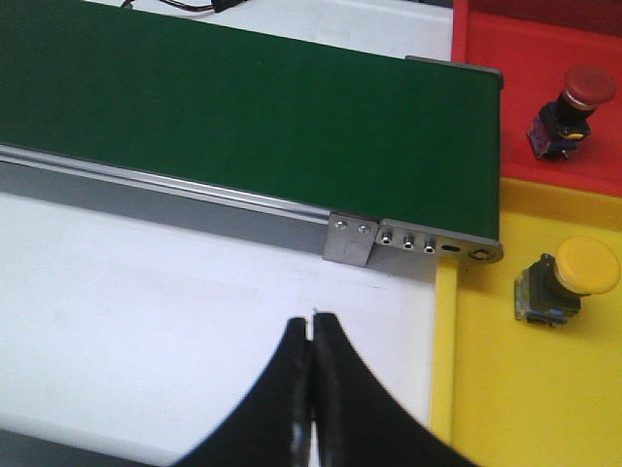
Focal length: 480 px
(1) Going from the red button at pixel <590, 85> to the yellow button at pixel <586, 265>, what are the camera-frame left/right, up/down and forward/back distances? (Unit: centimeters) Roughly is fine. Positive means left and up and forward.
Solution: [5, -13, -7]
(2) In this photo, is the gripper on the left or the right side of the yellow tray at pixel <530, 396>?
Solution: left
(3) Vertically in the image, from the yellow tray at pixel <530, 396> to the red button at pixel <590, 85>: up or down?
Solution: up
